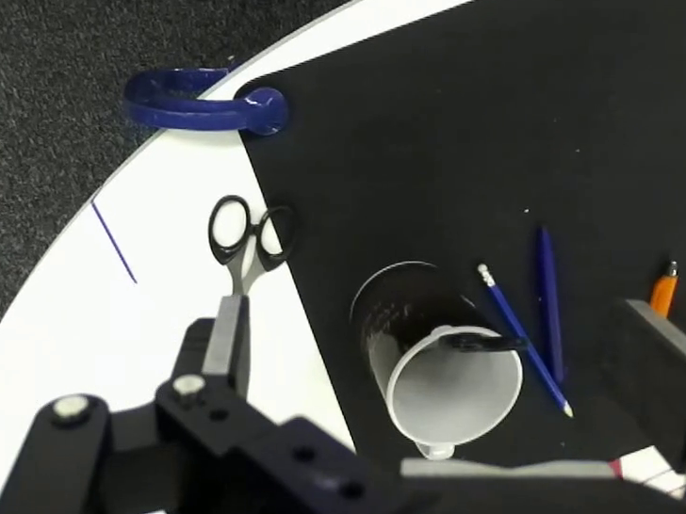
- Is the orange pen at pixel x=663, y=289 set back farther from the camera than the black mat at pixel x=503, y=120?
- Yes.
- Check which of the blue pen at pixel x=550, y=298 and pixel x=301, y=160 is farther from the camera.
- The blue pen at pixel x=550, y=298.
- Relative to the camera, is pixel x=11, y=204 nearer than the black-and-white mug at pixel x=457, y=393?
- No.
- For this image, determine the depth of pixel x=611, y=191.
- ~49.8 centimeters.
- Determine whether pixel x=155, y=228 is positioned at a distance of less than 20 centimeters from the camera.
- No.
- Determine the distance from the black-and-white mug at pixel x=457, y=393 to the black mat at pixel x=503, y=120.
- ~19.3 centimeters.
